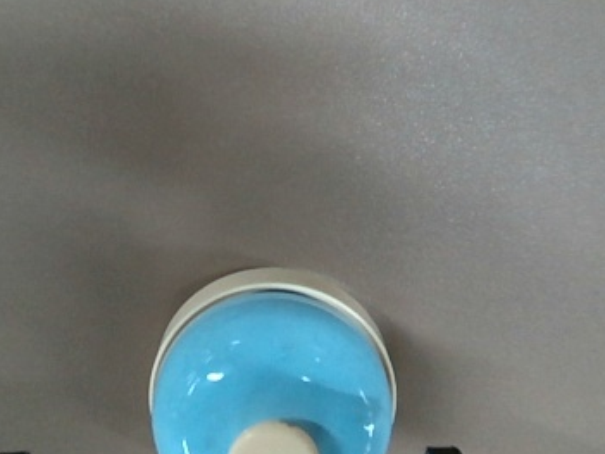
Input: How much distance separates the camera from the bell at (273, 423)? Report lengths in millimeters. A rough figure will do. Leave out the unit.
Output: 140
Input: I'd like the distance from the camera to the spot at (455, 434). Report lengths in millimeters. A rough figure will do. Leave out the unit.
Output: 184
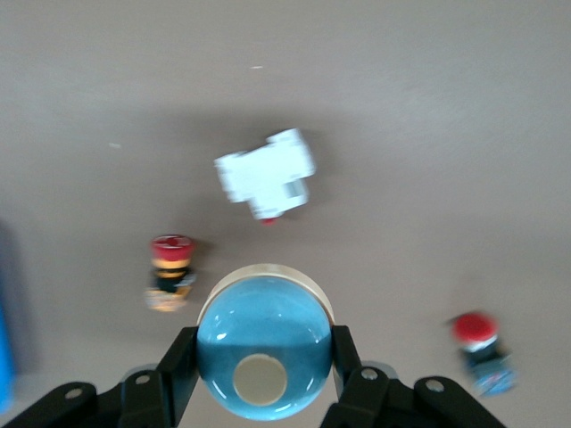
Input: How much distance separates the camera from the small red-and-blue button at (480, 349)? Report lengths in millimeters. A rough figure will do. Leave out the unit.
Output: 335
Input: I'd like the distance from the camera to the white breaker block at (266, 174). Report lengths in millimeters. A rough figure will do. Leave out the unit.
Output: 307
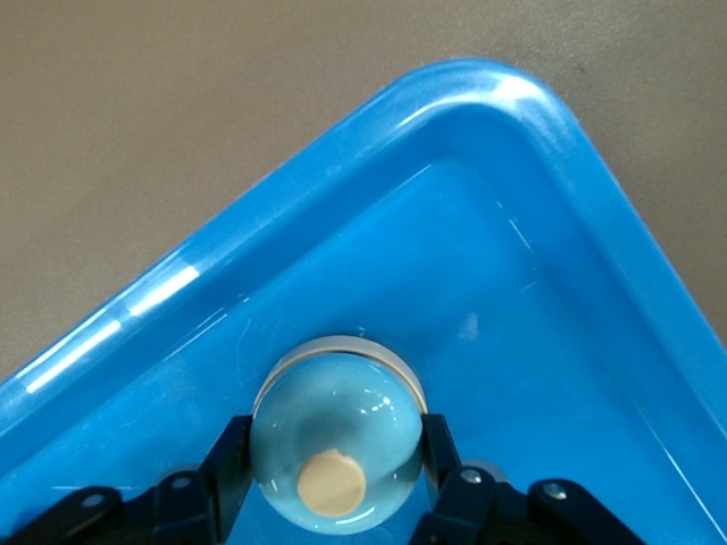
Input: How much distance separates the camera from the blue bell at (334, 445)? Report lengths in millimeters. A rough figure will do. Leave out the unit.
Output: 125
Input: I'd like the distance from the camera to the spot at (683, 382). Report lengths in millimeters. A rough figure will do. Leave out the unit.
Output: 132
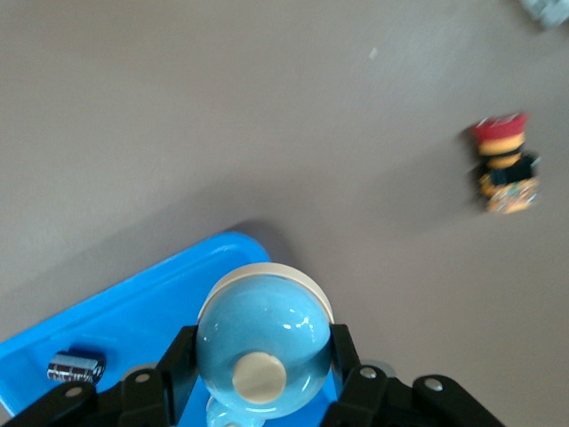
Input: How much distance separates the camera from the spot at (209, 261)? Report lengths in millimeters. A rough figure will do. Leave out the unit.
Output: 339
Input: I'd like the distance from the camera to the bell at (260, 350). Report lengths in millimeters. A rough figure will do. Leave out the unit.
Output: 125
